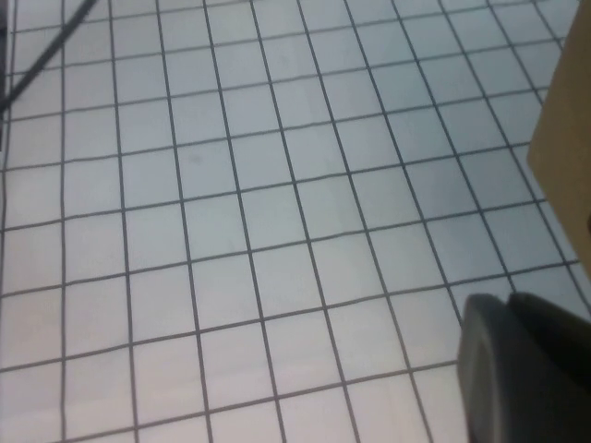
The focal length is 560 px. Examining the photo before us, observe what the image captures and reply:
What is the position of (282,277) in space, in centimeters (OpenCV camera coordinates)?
(-0.4, 3.2, 36.3)

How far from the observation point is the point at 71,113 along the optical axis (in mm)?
431

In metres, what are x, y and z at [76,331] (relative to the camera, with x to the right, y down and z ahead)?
(-0.131, 0.064, 0.348)

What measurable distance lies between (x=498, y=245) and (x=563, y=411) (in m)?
0.317

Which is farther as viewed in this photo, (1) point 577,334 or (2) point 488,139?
(2) point 488,139

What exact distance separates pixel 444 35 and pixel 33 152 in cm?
33.8

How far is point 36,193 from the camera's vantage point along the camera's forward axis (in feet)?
1.302

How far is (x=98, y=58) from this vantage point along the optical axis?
18.07 inches

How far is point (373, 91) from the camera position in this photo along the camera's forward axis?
0.439 metres

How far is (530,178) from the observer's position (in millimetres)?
397

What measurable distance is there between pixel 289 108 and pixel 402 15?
14.0 cm

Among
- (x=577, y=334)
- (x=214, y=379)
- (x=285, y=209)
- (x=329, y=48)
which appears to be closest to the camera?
(x=577, y=334)

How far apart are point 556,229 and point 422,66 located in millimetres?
166

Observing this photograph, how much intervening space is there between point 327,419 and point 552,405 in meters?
0.262

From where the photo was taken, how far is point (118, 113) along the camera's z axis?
43.1cm

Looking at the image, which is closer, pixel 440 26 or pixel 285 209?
pixel 285 209

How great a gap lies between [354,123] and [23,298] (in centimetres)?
26.0

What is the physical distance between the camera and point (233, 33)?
471 mm

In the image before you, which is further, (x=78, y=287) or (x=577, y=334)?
(x=78, y=287)

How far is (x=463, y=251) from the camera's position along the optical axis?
370mm

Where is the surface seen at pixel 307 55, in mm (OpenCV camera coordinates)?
(16, -141, 458)

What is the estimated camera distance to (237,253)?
1.219 ft

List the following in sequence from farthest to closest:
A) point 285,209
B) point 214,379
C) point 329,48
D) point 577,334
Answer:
1. point 329,48
2. point 285,209
3. point 214,379
4. point 577,334
